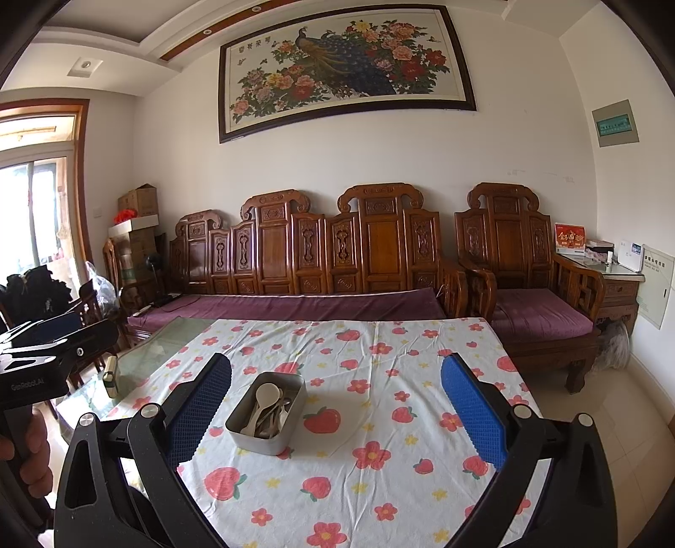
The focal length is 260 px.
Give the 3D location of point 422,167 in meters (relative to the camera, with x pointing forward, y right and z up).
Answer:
(1.405, 0.524, 0.709)

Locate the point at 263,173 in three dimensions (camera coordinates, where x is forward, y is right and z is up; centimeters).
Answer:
(162.7, -49.6, 75.9)

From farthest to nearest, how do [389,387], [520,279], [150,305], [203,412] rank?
[150,305] → [520,279] → [389,387] → [203,412]

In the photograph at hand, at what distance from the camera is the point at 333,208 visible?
1.60 m

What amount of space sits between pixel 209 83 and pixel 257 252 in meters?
1.55

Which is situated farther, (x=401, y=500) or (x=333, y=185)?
(x=333, y=185)

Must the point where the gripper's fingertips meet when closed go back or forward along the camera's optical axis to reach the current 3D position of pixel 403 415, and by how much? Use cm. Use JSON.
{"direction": "forward", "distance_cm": 35.5}

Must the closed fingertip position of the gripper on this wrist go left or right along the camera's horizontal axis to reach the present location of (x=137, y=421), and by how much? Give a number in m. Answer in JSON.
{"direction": "left", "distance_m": 0.067}

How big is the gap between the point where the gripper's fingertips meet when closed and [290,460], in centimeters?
40.6

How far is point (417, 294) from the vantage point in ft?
4.57

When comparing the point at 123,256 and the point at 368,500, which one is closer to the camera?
the point at 368,500

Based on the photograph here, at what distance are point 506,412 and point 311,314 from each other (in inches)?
49.40

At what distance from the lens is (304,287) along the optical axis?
1646 mm

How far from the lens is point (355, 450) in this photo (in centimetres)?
41.4

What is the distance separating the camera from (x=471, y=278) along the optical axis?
103.3 cm

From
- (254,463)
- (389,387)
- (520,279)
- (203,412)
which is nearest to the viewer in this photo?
(203,412)

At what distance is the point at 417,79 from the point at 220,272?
6.296 ft

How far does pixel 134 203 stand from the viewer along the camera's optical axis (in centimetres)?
166.4

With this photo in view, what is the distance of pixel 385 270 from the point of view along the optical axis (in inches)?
59.67

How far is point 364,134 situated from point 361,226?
1.951ft

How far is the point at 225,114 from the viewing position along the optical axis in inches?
59.75

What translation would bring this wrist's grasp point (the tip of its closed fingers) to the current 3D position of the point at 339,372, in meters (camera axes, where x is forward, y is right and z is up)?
(0.535, 0.008, -0.196)

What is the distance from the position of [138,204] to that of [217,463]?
2207 mm

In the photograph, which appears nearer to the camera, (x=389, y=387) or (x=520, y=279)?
(x=389, y=387)

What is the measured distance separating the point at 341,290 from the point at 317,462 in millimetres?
1231

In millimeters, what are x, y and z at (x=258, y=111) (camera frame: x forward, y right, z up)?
(1471, -542, 1216)

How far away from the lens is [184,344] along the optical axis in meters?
0.86
